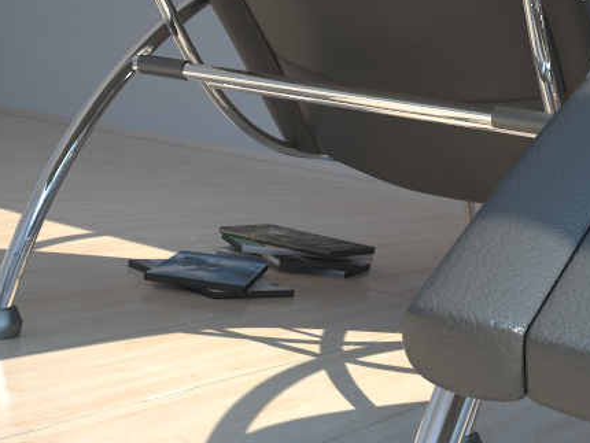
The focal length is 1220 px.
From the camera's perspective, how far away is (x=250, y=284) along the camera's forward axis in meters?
2.40

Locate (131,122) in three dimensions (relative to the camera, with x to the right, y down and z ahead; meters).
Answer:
(-0.77, -0.47, 5.93)

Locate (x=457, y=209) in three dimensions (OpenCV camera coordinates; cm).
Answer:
(61, -5, 451)

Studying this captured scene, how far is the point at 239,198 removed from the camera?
157 inches

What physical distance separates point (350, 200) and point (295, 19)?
7.78 ft

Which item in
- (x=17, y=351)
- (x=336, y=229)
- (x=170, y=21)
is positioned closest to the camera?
(x=17, y=351)

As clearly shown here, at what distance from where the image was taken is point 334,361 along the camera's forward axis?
1.92 metres

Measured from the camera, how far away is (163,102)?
581 centimetres

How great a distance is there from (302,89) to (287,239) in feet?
3.22

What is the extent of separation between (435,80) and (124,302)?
69 centimetres

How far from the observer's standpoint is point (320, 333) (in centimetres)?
211

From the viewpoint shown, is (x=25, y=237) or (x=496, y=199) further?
(x=25, y=237)

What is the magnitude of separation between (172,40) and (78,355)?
4124 mm

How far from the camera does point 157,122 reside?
19.2 ft

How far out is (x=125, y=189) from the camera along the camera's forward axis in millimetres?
3819

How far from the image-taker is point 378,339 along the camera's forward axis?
2118 millimetres

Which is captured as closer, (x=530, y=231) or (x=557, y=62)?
(x=530, y=231)

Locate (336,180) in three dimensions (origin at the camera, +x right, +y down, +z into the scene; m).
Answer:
(0.17, -0.17, 5.05)

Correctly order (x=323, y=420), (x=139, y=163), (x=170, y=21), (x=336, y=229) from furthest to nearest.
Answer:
(x=139, y=163)
(x=336, y=229)
(x=170, y=21)
(x=323, y=420)

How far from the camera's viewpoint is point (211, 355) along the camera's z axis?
73.7 inches

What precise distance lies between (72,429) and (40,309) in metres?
0.64

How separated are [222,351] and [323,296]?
575mm

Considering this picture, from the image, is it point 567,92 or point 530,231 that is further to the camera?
point 567,92
